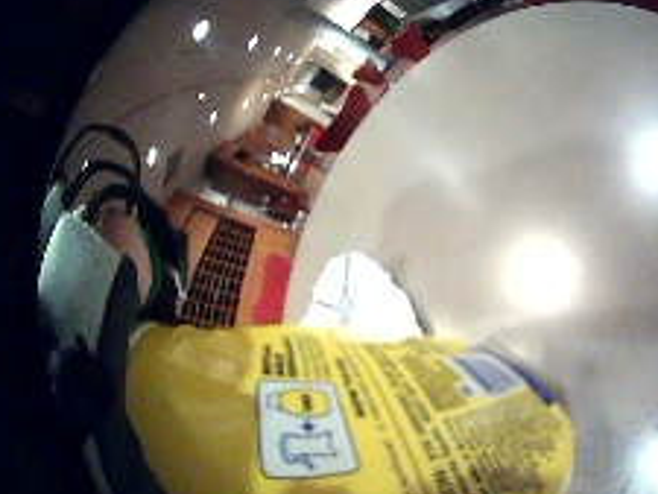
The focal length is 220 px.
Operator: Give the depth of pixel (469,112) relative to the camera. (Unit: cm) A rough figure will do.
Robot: 20 cm.
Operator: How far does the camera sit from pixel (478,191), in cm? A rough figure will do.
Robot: 16 cm.
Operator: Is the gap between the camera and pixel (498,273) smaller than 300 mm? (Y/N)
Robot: Y.
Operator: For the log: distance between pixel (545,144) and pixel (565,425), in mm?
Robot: 192 mm.
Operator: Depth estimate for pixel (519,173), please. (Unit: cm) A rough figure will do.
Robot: 13 cm.
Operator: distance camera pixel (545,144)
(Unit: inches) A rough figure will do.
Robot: 4 in.
